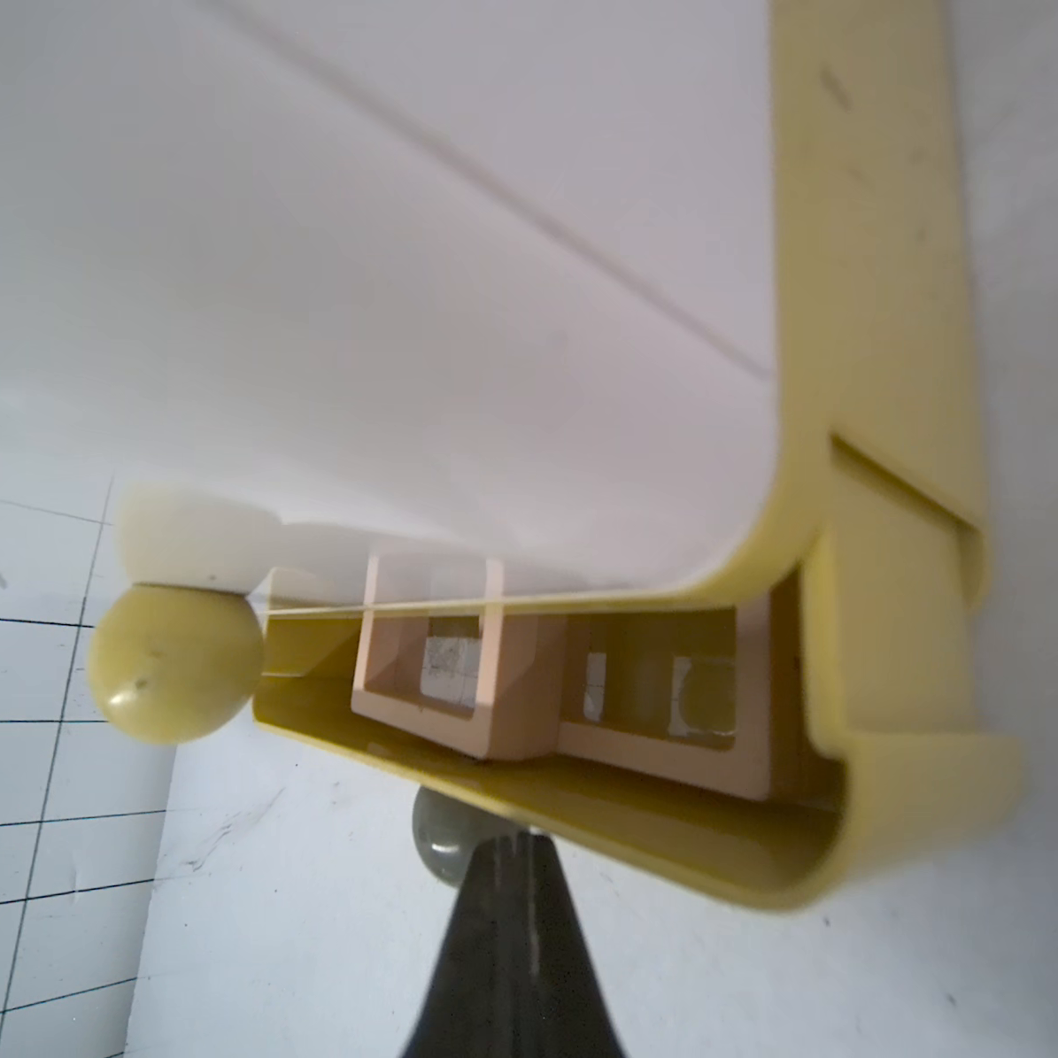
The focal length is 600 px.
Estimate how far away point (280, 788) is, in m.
0.337
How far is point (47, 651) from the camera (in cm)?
53.3
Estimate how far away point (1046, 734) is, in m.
0.092
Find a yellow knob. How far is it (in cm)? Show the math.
Location: (178, 644)
Endpoints: (165, 744), (182, 588)
Size in pixels = sqrt((182 - 165)**2 + (744 - 588)**2) = 157 px
Physical size ~ 2.5 cm
Distance from the camera = focal length * physical size / size in pixels = 600 * 2.5 / 157 = 9.6 cm
